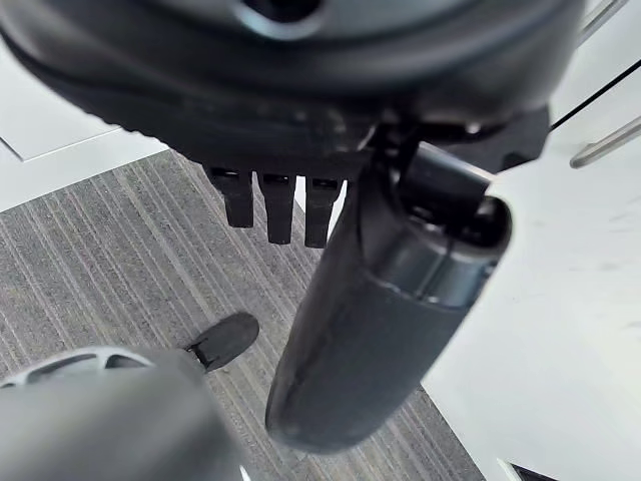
Query: What's the depth to the point at <225, 181>?
Result: 10.3 cm
Query: How far do you reckon the point at <225, 181> is from the point at <382, 463>?
Result: 68.7 cm
Query: what is distance of the point at <382, 463> to the camera
Result: 60.8 cm
Query: distance from camera to the point at <152, 161>?
Result: 67.6 cm
Query: How far does the point at <413, 380> lie from the point of view of this shot?
Result: 7.1 cm
Query: how far apart the point at <152, 161> and the point at <130, 342>
Result: 38.0 cm
Query: In this picture, how far from the camera is the point at <130, 342>?
Result: 56.5 cm
